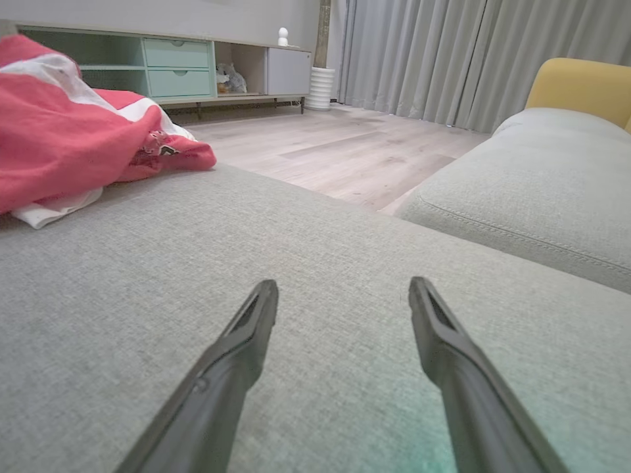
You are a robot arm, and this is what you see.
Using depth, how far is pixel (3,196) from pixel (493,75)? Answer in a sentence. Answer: I'd say 141.1 in.
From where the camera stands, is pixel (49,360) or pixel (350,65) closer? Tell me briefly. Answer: Pixel (49,360), it seems.
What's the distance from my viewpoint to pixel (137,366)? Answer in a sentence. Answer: It's 4.4 in away.
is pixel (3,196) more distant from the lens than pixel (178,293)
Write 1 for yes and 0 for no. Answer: 1
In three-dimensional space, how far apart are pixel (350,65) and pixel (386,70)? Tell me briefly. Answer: approx 17.4 in
